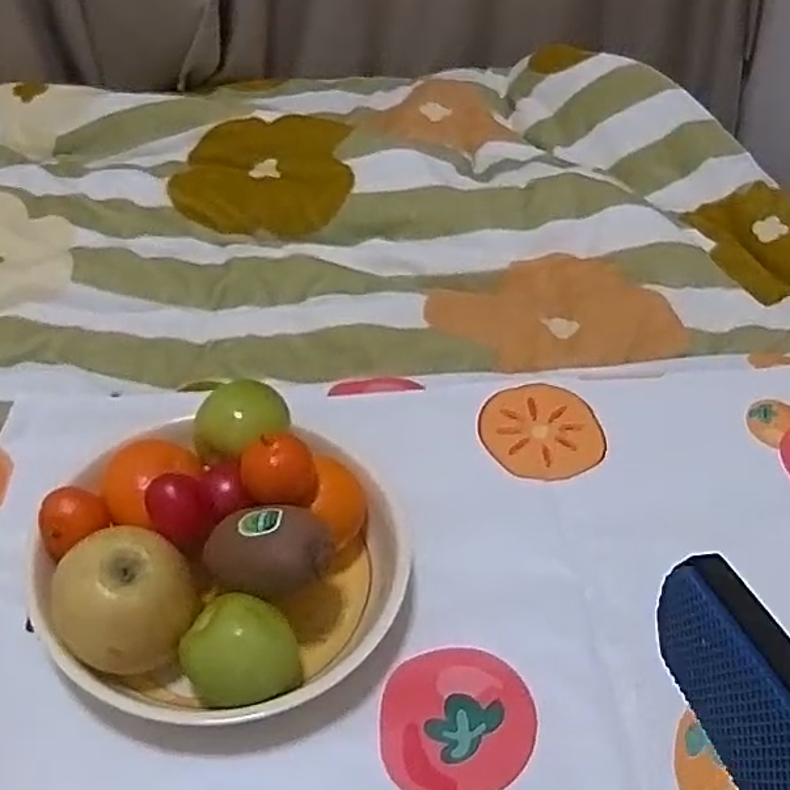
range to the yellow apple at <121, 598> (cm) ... 33.8
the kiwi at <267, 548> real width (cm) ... 5.2
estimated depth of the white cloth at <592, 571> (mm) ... 409
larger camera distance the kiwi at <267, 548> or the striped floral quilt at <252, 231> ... striped floral quilt
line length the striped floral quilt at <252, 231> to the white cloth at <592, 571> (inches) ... 27.8
